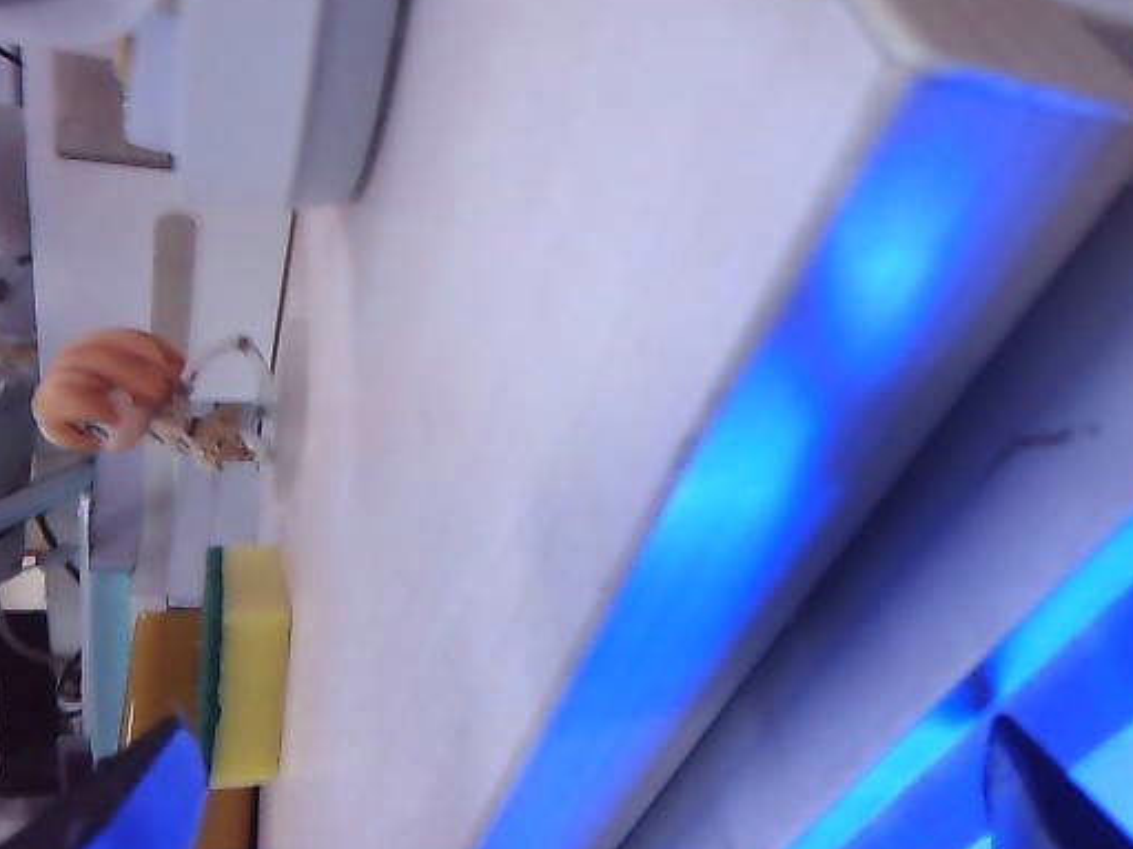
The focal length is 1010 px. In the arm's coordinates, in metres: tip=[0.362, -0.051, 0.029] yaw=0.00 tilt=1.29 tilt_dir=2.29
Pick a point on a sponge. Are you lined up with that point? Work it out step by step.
Sponge: at (247, 632)
Spot straight below the gripper: (862, 720)
Error right in the picture: about -0.353 m
Error up in the picture: about -0.004 m
Picture right, in the arm's axes = (cos(yaw), sin(yaw)) = (cos(0.00), sin(0.00)) = (1.000, 0.000)
Picture up, in the arm's axes = (-sin(yaw), cos(yaw)) = (0.000, 1.000)
Move = error right * picture right + error up * picture up = -0.353 * (1.000, 0.000) + (-0.004) * (0.000, 1.000) = (-0.353, -0.004) m
New position = tip + move = (0.362, -0.051) + (-0.353, -0.004) = (0.009, -0.055) m
Distance to move = sqrt((-0.353)^2 + (-0.004)^2) = 0.353 m
Lined up (within 0.02 m)? 0.353 >= 0.02, so no
